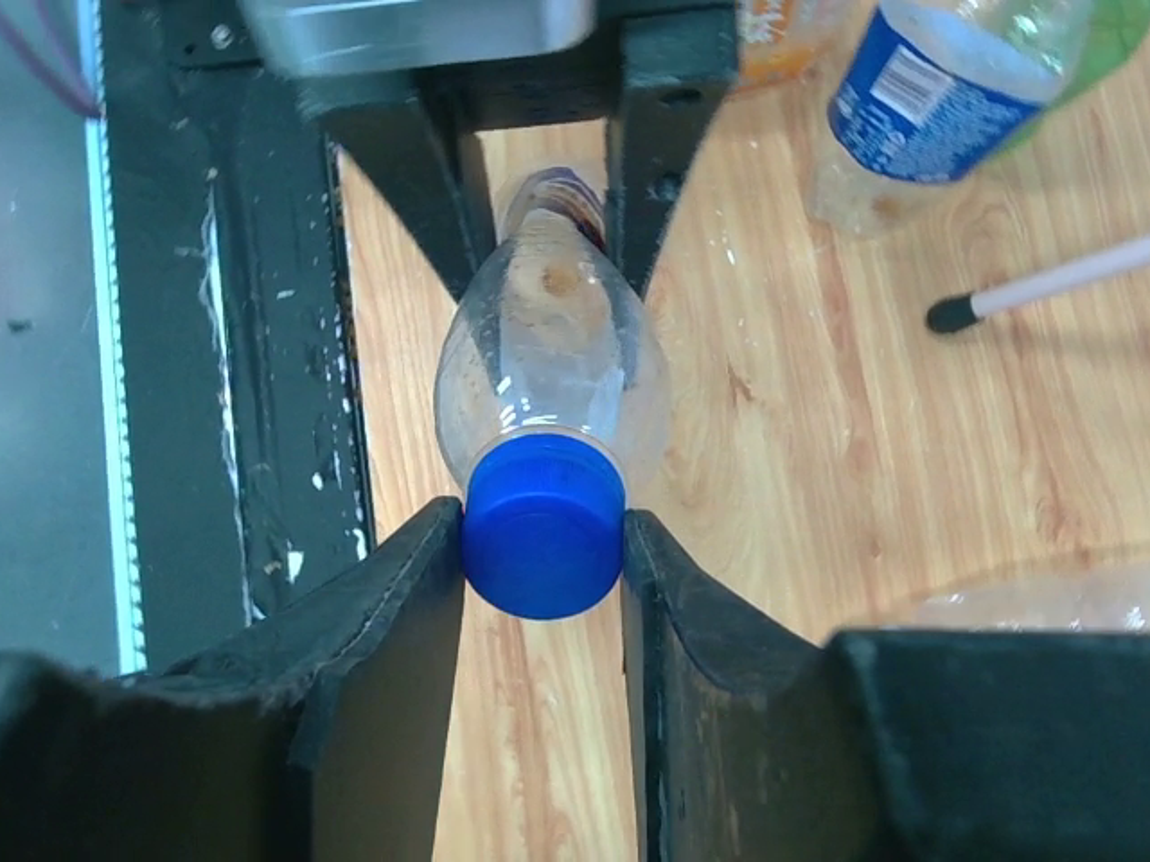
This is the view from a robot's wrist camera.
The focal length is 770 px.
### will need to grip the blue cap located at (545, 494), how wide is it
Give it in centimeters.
Close to 3 cm.

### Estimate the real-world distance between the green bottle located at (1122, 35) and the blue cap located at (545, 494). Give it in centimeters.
Estimated: 38 cm.

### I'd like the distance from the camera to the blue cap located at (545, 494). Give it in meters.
It's roughly 0.13 m from the lens.

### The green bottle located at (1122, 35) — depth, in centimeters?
I'd estimate 34 cm.

